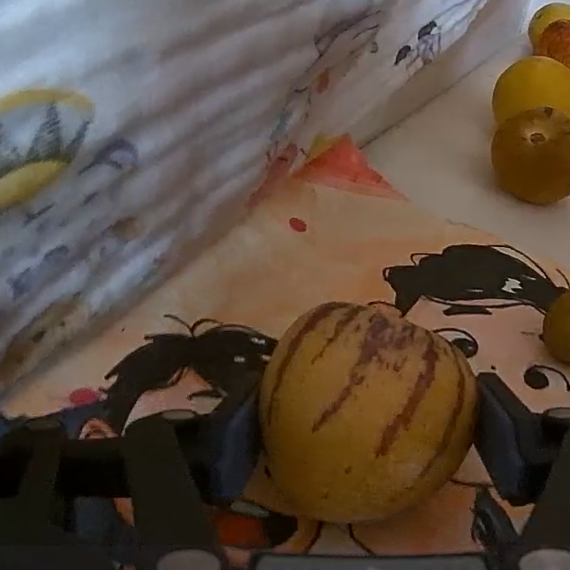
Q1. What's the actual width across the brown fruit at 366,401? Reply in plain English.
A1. The width across the brown fruit at 366,401 works out to 45 mm.

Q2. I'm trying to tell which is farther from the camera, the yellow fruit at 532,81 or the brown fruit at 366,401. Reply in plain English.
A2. Depth comparison of the yellow fruit at 532,81 and the brown fruit at 366,401: the farther is the yellow fruit.

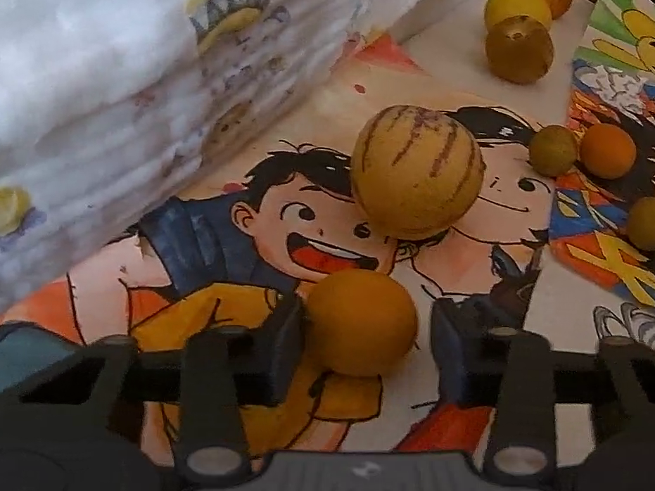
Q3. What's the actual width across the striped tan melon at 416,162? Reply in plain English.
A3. The width across the striped tan melon at 416,162 works out to 50 mm.

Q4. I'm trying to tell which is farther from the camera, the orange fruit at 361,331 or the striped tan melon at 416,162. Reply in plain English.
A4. Depth comparison of the orange fruit at 361,331 and the striped tan melon at 416,162: the farther is the striped tan melon.

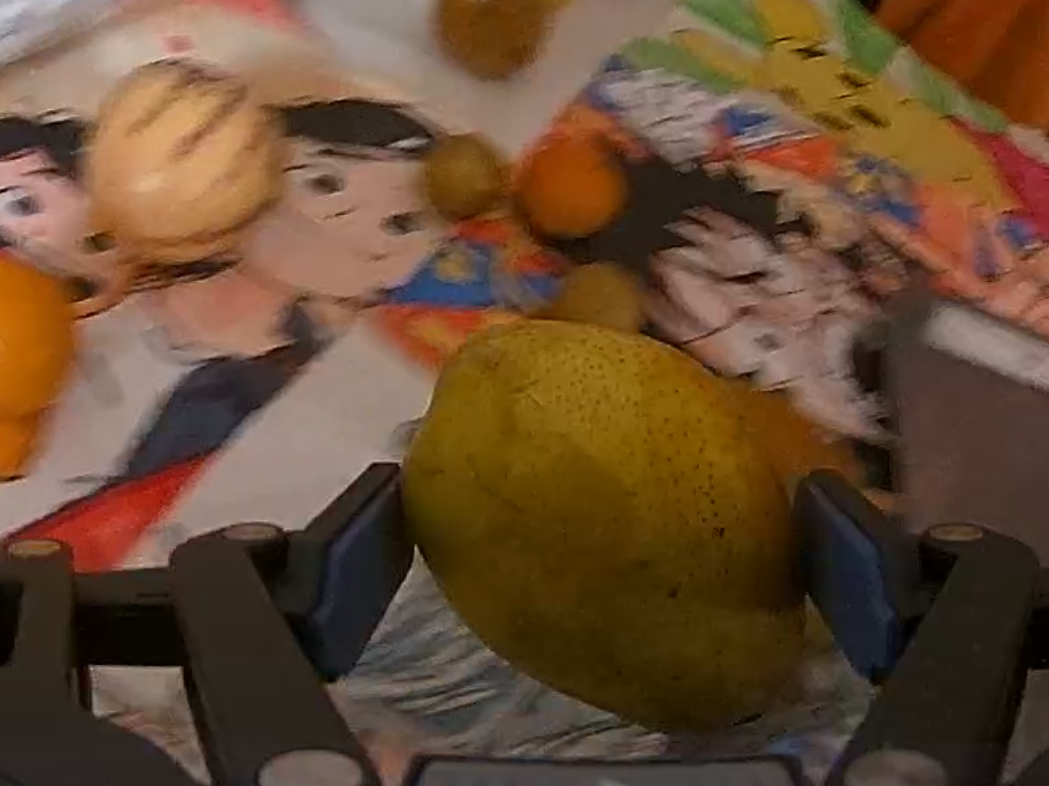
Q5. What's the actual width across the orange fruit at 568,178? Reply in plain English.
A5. The width across the orange fruit at 568,178 works out to 36 mm.

